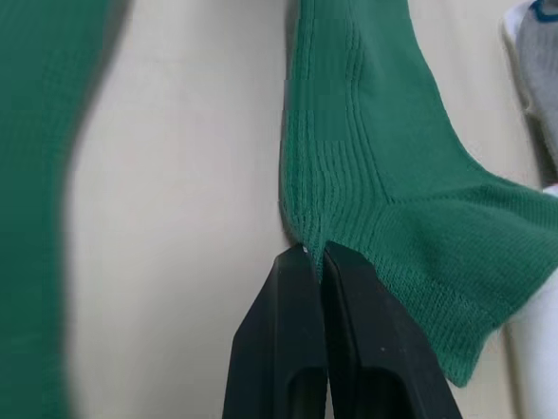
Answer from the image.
Estimate how far from the lens the spot at pixel 511,252 is. Measure in cm. A rough figure will do. Return JSON.
=> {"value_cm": 10}
Relative to the camera, is the spot at pixel 331,21 nearer than the spot at pixel 133,158? Return JSON.
=> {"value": false}
Camera-to-spot at pixel 99,58 range? Measure in cm. A rough figure will do. Return JSON.
=> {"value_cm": 10}
Distance of the spot at pixel 228,93 from the lens? Measure in cm. A rough figure will do. Return JSON.
=> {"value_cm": 11}
Please report the distance between the lens and the spot at pixel 256,68. Measure in cm. A rough figure will do. Return JSON.
=> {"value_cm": 12}
The spot at pixel 157,85 is how far from the camera? Measure in cm. A rough figure will do. Return JSON.
=> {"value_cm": 11}
Straight-line distance, the spot at pixel 331,21 to the spot at pixel 256,68? Measure in cm. A rough figure will do. Return JSON.
=> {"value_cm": 4}
